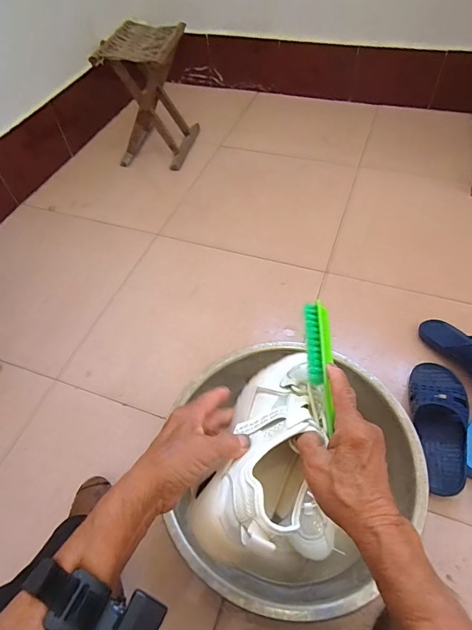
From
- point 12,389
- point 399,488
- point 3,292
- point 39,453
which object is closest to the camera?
point 399,488

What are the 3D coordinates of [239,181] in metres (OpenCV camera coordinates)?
(0.012, -0.419, 1.215)

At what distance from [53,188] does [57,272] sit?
1.193 ft

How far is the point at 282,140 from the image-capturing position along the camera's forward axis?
1367mm

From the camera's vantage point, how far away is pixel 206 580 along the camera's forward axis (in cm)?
50.7

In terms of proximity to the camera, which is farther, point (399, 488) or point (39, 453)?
point (39, 453)

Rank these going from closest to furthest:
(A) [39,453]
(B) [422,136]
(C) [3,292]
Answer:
(A) [39,453], (C) [3,292], (B) [422,136]

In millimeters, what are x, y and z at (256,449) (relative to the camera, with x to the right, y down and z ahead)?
(18, 120, 347)

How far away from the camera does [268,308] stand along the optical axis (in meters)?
0.92

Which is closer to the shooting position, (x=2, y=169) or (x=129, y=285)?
(x=129, y=285)

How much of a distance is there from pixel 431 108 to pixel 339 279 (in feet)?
2.95

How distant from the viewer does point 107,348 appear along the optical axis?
908mm

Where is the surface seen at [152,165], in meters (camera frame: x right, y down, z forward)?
(-0.290, -0.517, 1.345)

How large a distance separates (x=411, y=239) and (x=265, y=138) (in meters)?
0.65

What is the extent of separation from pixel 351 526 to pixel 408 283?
2.606ft

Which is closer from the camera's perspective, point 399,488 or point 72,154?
point 399,488

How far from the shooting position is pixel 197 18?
1.47 metres

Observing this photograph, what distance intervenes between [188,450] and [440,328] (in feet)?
2.29

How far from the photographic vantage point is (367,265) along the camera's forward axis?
100.3 centimetres

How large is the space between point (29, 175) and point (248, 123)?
78.2 cm

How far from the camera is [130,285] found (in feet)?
3.39

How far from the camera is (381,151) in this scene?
4.310ft

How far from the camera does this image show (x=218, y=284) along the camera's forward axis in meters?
0.98
